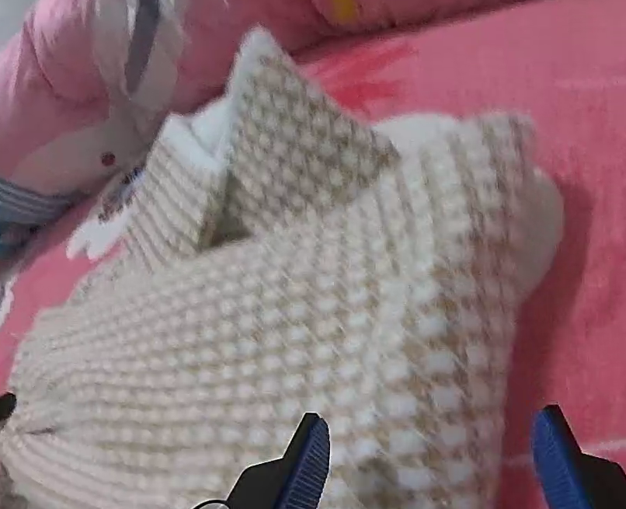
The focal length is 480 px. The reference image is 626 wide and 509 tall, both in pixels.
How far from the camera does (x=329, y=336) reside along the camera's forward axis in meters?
0.180

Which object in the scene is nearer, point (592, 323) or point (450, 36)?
point (592, 323)

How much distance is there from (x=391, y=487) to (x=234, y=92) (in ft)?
0.734

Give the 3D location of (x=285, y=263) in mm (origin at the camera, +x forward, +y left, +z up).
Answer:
(221, 13, -4)

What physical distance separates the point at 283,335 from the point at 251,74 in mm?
146

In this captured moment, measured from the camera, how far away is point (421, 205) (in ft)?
0.607

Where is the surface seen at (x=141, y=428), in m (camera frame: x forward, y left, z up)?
(0.203, 0.083, -0.076)

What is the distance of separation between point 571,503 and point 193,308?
0.198 m

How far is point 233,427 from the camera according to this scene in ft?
0.573

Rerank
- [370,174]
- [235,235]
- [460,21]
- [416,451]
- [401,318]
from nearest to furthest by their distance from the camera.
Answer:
[416,451] → [401,318] → [370,174] → [235,235] → [460,21]

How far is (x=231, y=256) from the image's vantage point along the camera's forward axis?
0.250 meters

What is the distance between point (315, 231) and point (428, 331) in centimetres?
10.4

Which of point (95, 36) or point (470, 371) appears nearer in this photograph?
point (470, 371)

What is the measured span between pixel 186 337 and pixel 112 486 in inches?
3.17

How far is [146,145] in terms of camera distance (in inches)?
24.53

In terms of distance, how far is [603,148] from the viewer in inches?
7.92

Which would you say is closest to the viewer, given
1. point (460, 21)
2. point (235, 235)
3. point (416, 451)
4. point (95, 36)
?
point (416, 451)

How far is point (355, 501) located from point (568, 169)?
0.582 ft

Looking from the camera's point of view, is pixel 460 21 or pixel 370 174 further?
pixel 460 21

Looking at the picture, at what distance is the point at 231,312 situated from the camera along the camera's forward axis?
216 mm

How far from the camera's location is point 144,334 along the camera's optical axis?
0.819 feet

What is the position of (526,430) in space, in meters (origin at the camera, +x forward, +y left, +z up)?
(0.144, -0.071, -0.060)

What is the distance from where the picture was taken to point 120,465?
0.197 m
